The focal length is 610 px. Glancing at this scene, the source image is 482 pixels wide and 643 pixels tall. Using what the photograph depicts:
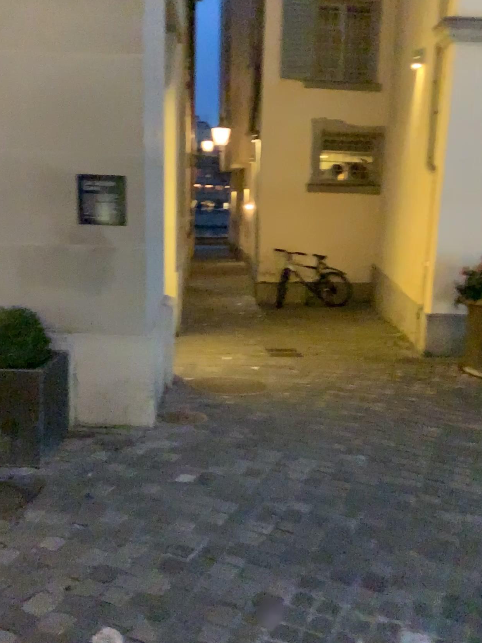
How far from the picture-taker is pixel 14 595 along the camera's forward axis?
6.80 ft

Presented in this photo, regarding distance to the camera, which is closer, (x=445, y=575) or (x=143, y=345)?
(x=445, y=575)

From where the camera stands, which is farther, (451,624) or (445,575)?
(445,575)

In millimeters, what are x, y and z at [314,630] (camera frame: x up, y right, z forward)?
(-992, 236, 1975)

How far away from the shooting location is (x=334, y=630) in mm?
1980

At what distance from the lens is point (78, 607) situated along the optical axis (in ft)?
6.66

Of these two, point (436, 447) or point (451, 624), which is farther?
point (436, 447)

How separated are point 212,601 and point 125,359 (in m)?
1.85

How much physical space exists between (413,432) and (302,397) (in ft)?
3.16

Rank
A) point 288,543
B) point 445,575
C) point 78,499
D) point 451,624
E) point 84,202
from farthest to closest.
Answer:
point 84,202
point 78,499
point 288,543
point 445,575
point 451,624

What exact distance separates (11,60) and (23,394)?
6.05 ft

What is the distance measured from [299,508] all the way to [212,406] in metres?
1.59

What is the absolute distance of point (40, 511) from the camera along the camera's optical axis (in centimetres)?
266

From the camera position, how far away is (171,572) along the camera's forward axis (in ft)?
7.42

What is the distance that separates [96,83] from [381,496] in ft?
8.76

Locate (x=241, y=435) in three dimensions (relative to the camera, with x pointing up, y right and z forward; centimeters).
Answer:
(-70, 0, 377)

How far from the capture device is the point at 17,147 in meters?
3.47

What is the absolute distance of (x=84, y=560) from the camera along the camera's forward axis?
7.55 feet

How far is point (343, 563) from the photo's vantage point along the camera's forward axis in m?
2.39

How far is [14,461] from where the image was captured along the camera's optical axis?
3119 millimetres

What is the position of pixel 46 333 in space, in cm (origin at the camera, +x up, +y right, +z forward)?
(-7, -115, 364)

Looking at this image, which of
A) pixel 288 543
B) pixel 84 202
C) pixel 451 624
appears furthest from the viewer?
pixel 84 202

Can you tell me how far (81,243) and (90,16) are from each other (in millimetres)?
1238
